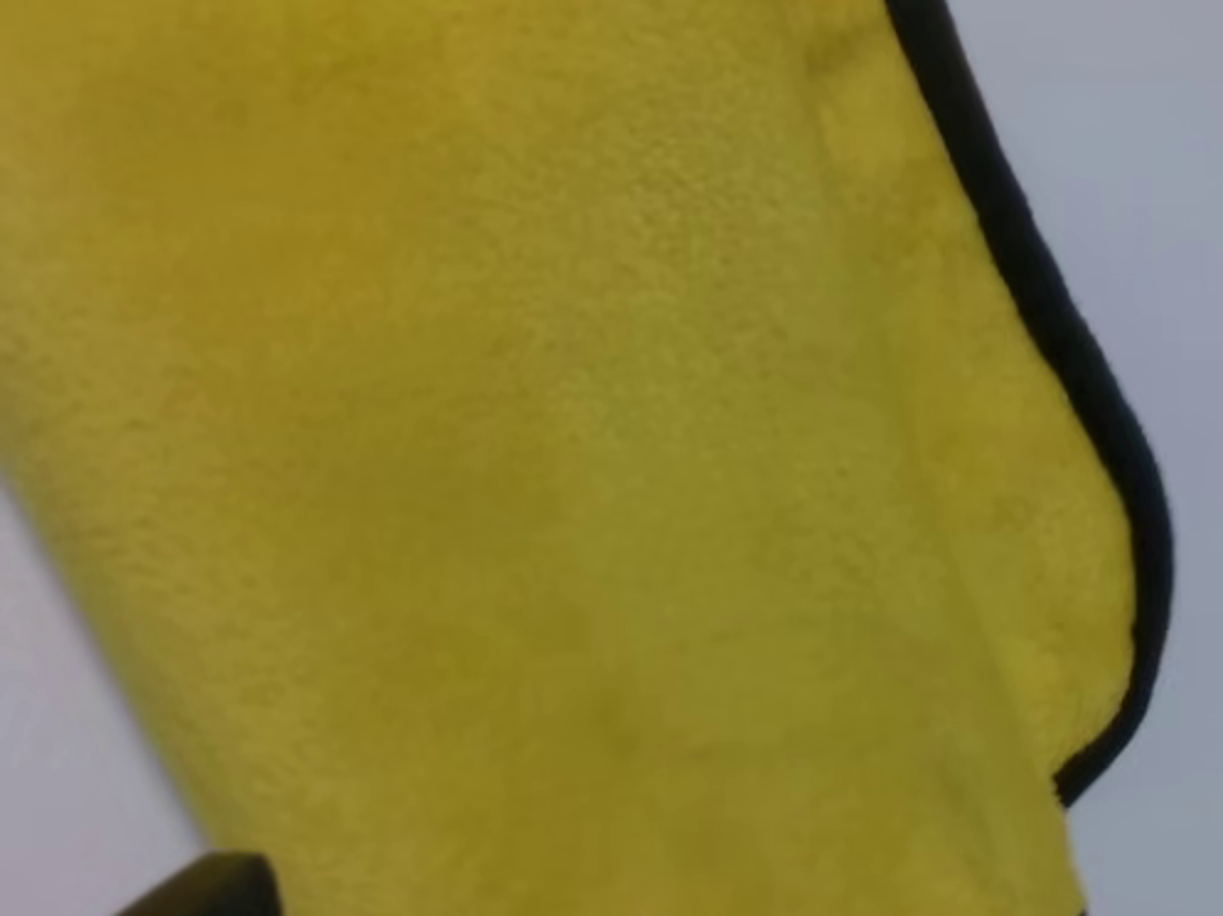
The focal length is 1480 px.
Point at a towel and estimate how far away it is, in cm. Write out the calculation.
Location: (567, 523)
Edges: (62, 571), (1170, 571)
Size in pixels = 1170 − 62 = 1108 px
Real size ≈ 16.8 cm
Distance = focal length × real size ÷ size in pixels = 1480 × 16.8 ÷ 1108 = 22.4 cm
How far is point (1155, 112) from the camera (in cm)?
25.3
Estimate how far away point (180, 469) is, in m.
0.20
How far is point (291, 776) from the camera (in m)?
0.20
